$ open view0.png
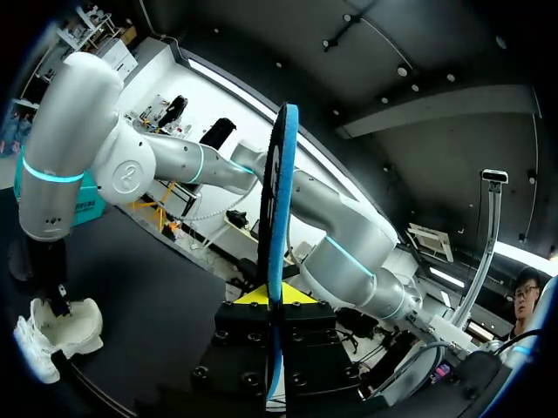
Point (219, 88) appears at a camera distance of 2.78m.
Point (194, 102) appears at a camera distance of 2.69m.
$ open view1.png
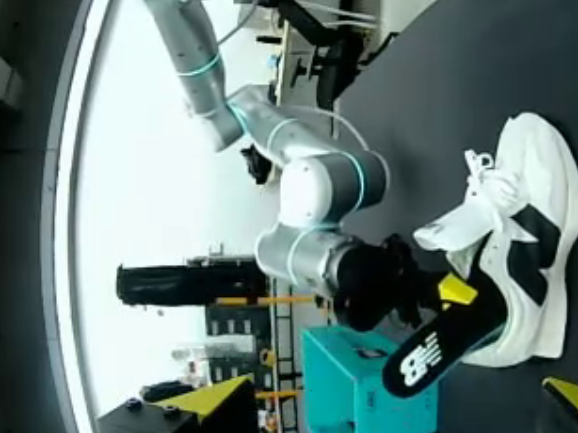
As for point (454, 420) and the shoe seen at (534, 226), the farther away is point (454, 420).
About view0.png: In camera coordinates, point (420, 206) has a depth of 3.24m.
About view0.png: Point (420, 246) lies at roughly 3.18m from the camera.
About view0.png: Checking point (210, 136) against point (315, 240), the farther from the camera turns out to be point (315, 240).
